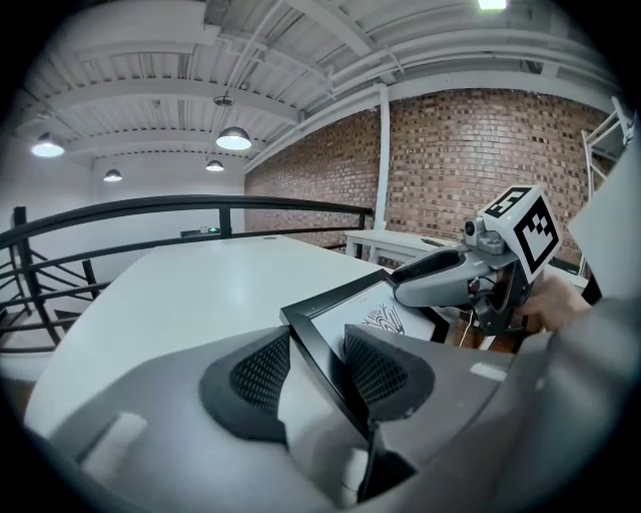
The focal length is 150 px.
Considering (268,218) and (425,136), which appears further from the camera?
(268,218)

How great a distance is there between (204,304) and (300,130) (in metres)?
3.407

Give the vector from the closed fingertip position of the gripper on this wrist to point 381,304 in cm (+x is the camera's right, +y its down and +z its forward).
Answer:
(5.7, 0.1, 4.1)

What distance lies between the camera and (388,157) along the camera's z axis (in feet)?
4.632

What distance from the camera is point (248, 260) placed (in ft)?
1.289

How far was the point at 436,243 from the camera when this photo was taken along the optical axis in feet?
2.522

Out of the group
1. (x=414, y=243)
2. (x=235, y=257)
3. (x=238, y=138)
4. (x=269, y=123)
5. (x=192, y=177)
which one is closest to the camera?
(x=235, y=257)

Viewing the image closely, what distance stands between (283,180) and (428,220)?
2980mm

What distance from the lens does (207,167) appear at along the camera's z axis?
3349 millimetres

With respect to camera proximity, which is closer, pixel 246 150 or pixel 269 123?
pixel 269 123

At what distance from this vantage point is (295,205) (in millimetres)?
1067

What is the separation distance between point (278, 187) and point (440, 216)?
3.277 m

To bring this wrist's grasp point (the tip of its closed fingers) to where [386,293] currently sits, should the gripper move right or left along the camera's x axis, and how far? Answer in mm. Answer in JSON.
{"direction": "right", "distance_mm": 69}

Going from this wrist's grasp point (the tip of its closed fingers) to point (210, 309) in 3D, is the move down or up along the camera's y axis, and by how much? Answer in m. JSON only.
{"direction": "down", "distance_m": 0.026}

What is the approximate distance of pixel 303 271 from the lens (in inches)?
13.45

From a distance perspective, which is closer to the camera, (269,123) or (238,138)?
(238,138)

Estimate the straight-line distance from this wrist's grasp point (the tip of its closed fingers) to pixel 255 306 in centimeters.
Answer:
13.9

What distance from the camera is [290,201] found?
1.014 metres

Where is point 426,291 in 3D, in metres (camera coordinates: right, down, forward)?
(0.103, 0.037, 0.128)

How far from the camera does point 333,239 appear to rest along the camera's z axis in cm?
235.9

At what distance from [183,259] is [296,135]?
3.350m

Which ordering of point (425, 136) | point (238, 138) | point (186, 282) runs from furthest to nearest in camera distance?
1. point (238, 138)
2. point (425, 136)
3. point (186, 282)

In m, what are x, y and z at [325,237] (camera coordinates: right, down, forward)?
(0.074, -0.250, 2.471)

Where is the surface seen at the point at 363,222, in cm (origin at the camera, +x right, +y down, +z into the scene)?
(50.4, -35.8, 173.6)

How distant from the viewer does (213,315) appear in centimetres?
16.9

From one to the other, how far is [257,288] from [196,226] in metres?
6.061

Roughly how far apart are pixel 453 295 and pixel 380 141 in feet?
6.992
